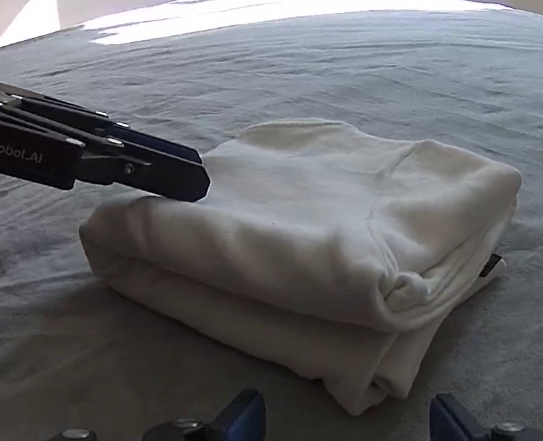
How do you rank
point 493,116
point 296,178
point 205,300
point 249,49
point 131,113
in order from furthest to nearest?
1. point 249,49
2. point 131,113
3. point 493,116
4. point 296,178
5. point 205,300

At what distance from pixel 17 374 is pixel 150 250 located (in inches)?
3.32

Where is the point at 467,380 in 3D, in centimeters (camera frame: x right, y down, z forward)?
(7.4, 6.0, 17.5)

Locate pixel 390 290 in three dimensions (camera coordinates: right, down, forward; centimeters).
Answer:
(3.4, 2.0, 14.3)

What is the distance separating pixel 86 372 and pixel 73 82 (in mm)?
597

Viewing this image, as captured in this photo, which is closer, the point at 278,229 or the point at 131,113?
the point at 278,229

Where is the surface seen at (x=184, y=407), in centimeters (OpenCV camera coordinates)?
(-3.4, 6.8, 17.7)

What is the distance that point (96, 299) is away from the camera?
23.9cm

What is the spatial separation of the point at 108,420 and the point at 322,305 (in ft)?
0.313

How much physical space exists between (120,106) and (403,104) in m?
0.306

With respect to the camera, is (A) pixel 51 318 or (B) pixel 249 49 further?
(B) pixel 249 49

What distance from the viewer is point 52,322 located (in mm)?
226

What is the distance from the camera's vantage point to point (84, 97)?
598 millimetres

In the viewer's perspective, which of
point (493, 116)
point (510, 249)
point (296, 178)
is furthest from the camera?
point (493, 116)

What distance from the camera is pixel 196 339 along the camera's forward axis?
208mm

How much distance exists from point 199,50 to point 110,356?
2.122ft

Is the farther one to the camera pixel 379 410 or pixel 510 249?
pixel 510 249

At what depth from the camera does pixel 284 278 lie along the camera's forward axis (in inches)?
6.18

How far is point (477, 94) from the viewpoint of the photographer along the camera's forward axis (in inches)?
20.42

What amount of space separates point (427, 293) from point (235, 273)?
6.4cm

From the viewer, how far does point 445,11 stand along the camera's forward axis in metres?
1.200

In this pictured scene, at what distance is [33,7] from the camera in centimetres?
174.4

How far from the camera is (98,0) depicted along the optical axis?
1.955 m
